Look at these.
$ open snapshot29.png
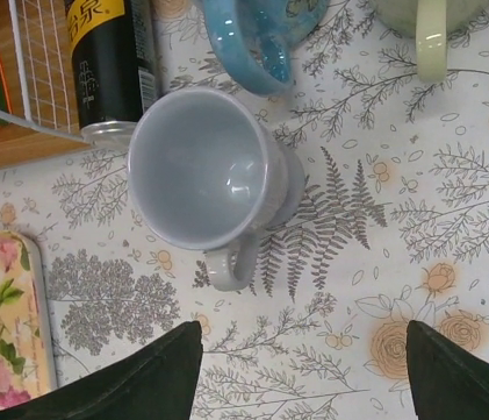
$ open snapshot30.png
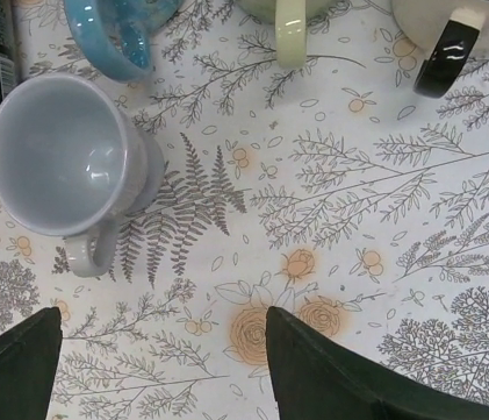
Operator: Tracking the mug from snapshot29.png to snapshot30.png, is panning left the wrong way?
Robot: No
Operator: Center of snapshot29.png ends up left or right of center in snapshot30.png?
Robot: Left
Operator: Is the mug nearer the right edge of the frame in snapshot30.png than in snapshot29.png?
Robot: No
